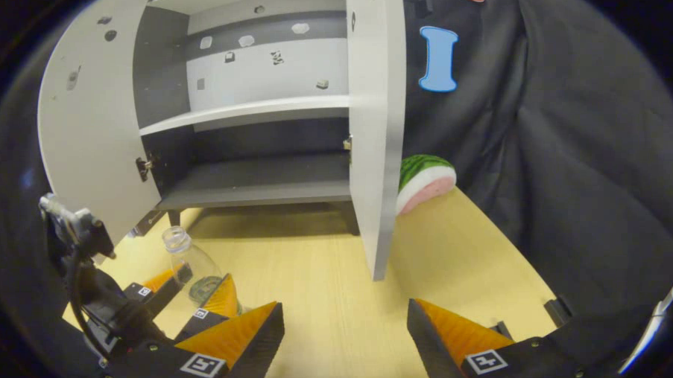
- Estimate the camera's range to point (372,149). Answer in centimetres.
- 23.5 cm
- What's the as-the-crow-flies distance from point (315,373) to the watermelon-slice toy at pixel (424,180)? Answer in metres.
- 0.514 m
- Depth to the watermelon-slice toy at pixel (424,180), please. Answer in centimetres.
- 55.4 cm
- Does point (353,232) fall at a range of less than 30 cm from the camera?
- no
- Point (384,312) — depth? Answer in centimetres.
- 33.2 cm
